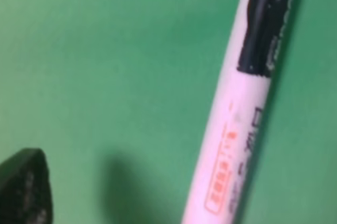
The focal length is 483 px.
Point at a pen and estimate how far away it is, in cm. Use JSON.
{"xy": [257, 55], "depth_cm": 13.9}
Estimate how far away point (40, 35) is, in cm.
14.9
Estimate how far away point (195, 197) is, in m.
0.146
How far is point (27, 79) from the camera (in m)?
0.150
